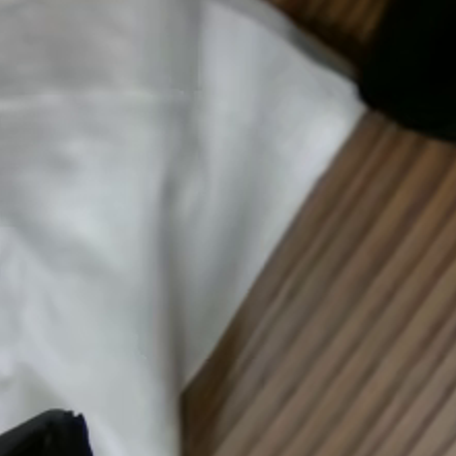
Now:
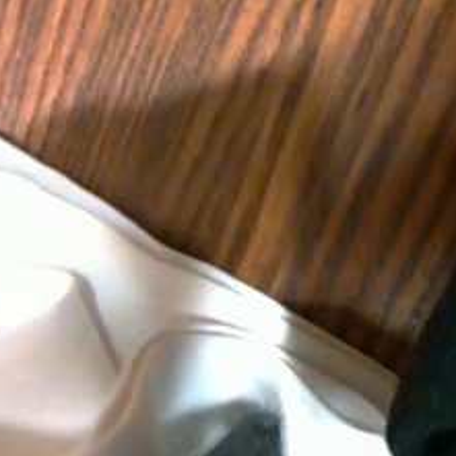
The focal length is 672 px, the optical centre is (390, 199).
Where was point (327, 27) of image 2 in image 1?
out of view
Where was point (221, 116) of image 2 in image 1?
out of view
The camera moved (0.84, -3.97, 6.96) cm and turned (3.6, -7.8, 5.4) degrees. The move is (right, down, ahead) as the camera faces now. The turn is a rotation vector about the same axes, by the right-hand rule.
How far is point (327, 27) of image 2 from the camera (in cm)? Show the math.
Same point in image 1: out of view, so can't triangulate
Depth ~ 8.5 cm
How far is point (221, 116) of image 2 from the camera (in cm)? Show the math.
Same point in image 1: out of view, so can't triangulate
Depth ~ 9.1 cm
